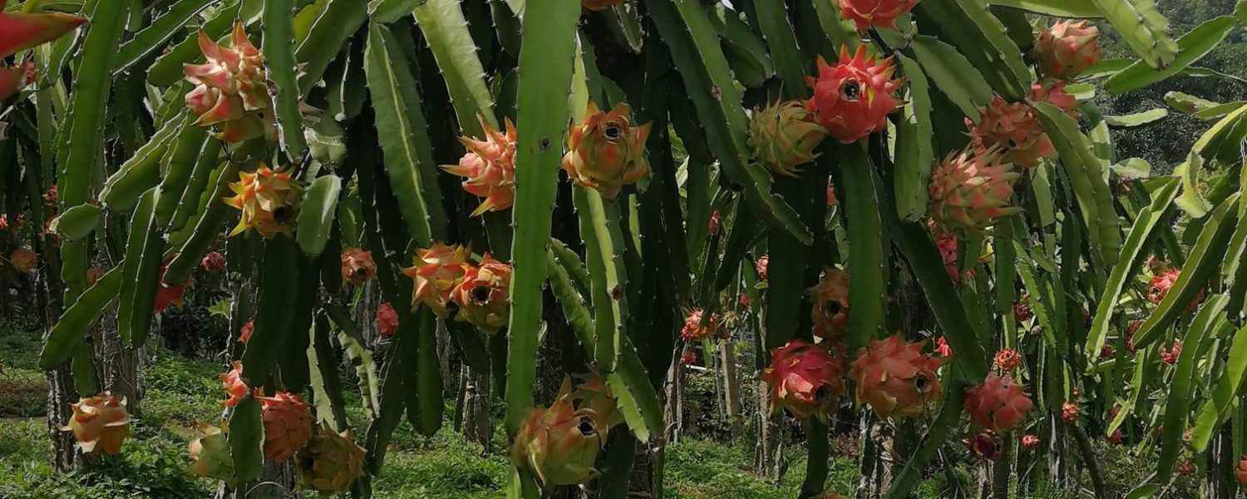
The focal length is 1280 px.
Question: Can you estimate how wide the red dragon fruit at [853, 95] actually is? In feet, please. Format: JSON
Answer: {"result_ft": 0.3}

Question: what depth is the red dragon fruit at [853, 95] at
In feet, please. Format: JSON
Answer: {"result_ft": 4.5}

